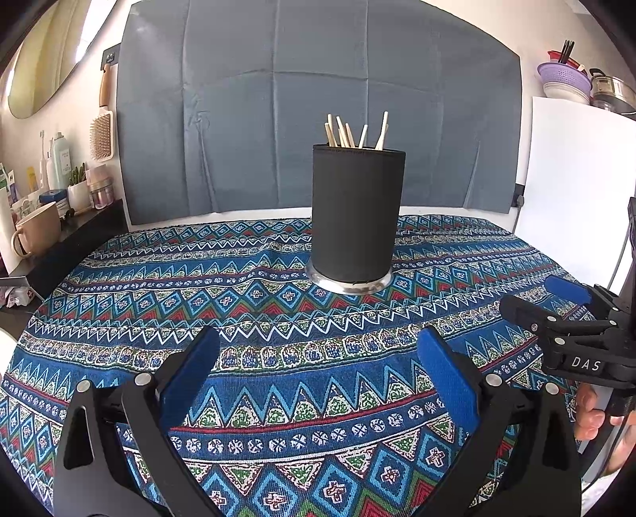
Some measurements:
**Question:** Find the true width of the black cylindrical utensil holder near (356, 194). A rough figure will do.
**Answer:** 0.10 m

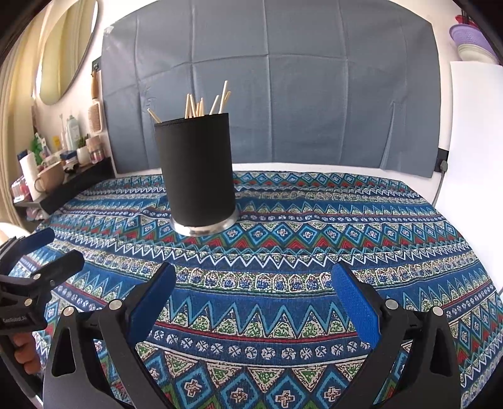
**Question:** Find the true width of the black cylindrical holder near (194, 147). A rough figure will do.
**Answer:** 0.10 m

